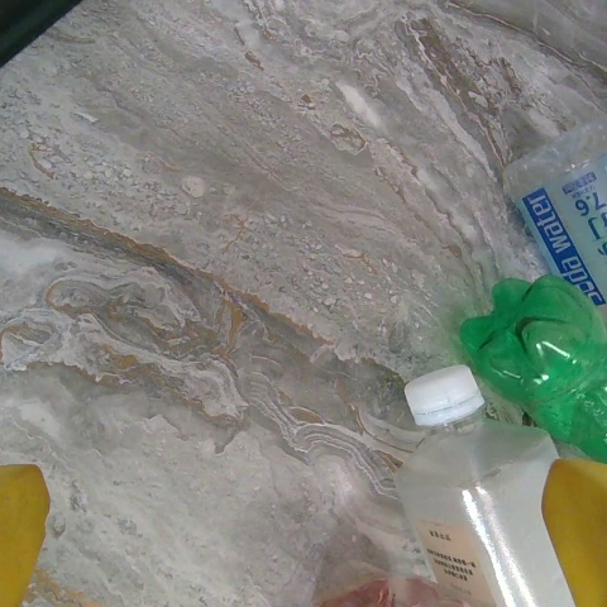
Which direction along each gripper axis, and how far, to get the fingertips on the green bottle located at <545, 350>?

right by 11.2 cm, then down by 4.1 cm, then forward by 12.0 cm

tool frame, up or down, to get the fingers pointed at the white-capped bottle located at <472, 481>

down

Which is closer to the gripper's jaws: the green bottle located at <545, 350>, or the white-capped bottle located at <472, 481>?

the white-capped bottle

